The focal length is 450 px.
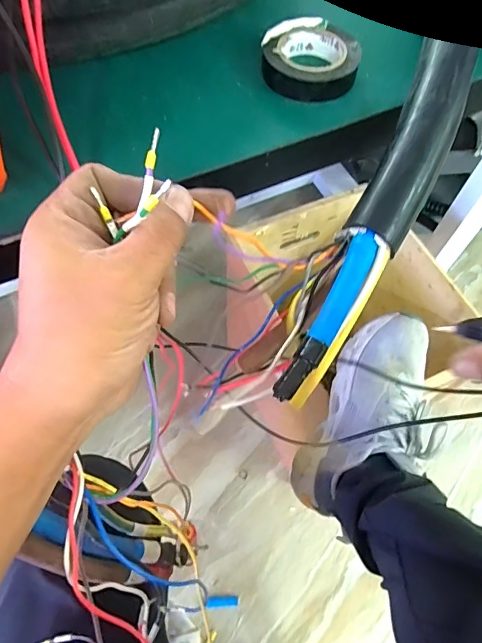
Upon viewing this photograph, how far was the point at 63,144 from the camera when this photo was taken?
10.42 inches

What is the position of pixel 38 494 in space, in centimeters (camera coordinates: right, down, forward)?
(-9.3, 7.9, 20.3)

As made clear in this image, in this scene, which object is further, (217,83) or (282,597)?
(282,597)

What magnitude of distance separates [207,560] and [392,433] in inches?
24.89

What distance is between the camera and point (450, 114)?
29.8 cm

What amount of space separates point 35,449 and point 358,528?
34.9 cm

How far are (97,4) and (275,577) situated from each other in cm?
98.0

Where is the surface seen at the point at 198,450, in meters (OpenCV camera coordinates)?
(-0.098, 0.300, 1.033)

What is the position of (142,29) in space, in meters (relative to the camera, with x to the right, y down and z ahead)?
(-0.074, -0.219, 0.334)

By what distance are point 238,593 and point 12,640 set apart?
630 mm

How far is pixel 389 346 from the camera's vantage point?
529mm

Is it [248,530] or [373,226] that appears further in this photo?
[248,530]

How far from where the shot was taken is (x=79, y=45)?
0.33 m

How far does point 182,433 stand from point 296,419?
0.894 feet

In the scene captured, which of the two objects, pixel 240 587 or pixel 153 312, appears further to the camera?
pixel 240 587

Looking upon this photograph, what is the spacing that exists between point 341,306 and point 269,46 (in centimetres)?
21.2

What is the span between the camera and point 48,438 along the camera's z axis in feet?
0.64

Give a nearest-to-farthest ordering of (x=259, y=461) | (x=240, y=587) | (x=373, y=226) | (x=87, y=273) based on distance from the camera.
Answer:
(x=87, y=273)
(x=373, y=226)
(x=240, y=587)
(x=259, y=461)

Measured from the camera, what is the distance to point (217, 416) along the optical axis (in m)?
0.25

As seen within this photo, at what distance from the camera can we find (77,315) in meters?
0.19

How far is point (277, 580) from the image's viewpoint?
0.92 m

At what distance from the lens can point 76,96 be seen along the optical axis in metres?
0.33

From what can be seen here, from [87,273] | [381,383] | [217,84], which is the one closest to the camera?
[87,273]
